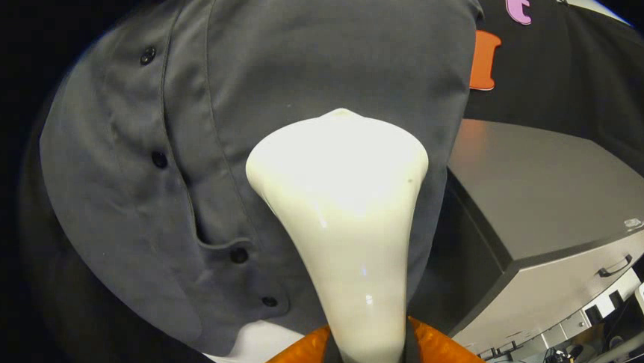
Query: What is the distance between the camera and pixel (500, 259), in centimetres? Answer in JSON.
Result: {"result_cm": 13.0}
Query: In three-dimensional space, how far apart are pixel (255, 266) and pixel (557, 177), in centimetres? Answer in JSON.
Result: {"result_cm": 36.1}
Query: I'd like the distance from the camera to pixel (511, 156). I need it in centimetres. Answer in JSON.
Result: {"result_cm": 24.0}
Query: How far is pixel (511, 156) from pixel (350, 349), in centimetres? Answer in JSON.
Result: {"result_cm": 30.1}
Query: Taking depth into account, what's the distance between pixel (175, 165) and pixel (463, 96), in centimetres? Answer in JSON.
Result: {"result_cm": 21.3}
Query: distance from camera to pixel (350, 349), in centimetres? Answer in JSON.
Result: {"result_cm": 9.3}
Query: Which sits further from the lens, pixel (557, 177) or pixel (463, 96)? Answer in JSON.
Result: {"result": "pixel (557, 177)"}
